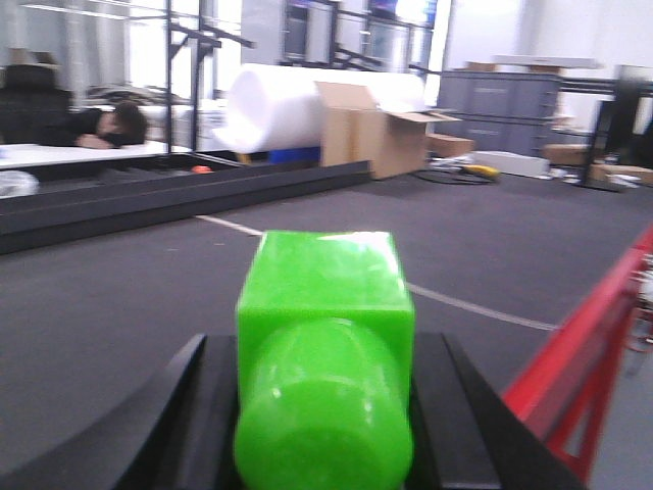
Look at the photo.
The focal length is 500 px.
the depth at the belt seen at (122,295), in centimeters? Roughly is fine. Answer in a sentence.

From the lens, the belt seen at (122,295) is about 83 centimeters away.

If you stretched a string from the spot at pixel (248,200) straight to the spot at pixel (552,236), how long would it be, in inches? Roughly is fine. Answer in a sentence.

A straight line from the spot at pixel (248,200) to the spot at pixel (552,236) would be 32 inches long.

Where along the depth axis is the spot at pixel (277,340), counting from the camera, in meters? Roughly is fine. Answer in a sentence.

The depth of the spot at pixel (277,340) is 0.09 meters.

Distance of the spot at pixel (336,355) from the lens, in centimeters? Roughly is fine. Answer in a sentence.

Along the camera's viewing axis, the spot at pixel (336,355) is 9 centimeters out.

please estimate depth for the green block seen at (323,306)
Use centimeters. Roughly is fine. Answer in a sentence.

In this image, the depth of the green block seen at (323,306) is roughly 9 centimeters.

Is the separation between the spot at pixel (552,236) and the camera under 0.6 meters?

No

